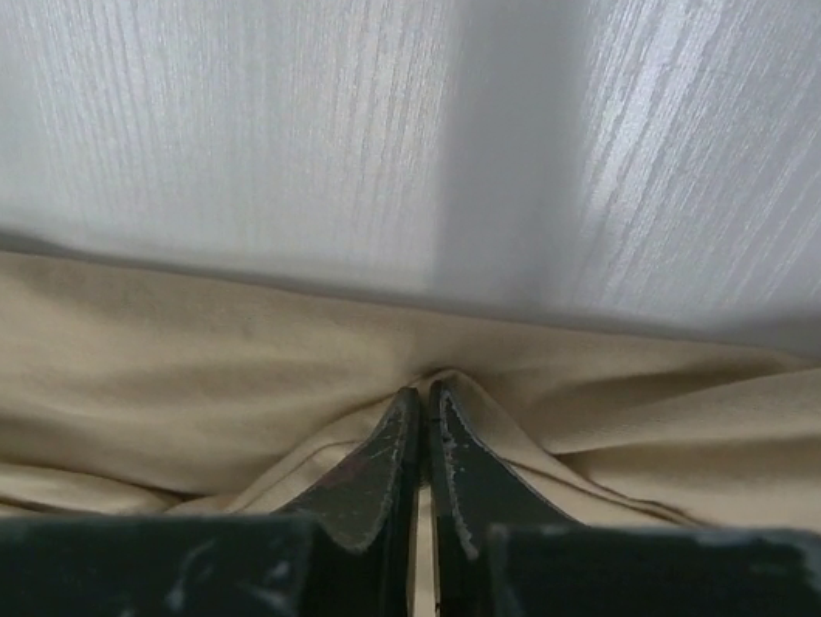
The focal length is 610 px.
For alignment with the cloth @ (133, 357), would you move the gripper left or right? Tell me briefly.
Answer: Left, judging by the image.
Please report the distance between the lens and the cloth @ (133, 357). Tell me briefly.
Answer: Depth: 16 cm.
